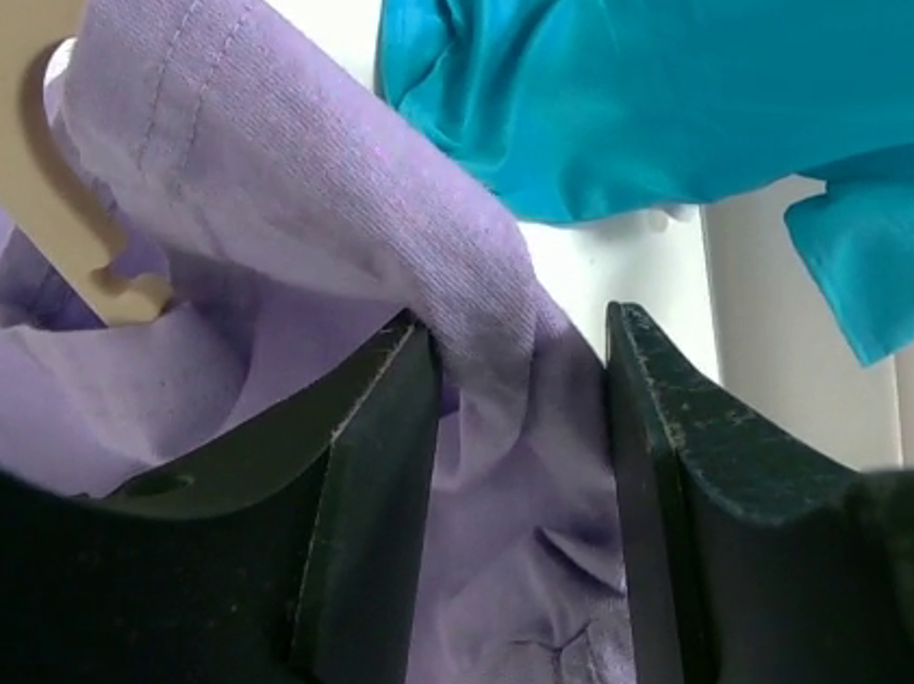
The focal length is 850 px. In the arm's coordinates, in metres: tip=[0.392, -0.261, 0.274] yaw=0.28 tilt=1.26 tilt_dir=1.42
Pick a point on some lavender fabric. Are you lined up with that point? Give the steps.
Lavender fabric: at (298, 213)
Where the gripper would land if it went straight down: (519, 317)
Error right in the picture ≈ -0.030 m
Error up in the picture ≈ 0.018 m
Picture right, in the arm's axes = (cos(yaw), sin(yaw)) = (cos(0.28), sin(0.28)) = (0.961, 0.276)
Picture up, in the arm's axes = (-sin(yaw), cos(yaw)) = (-0.276, 0.961)
Move = error right × picture right + error up × picture up = -0.030 × (0.961, 0.276) + 0.018 × (-0.276, 0.961) = (-0.034, 0.009) m
Target = tip + move = (0.392, -0.261) + (-0.034, 0.009) = (0.358, -0.252) m
Distance to move = √((-0.034)² + 0.009²) = 0.035 m
Lined up (within 0.02 m)? 0.035 ≥ 0.02, so no
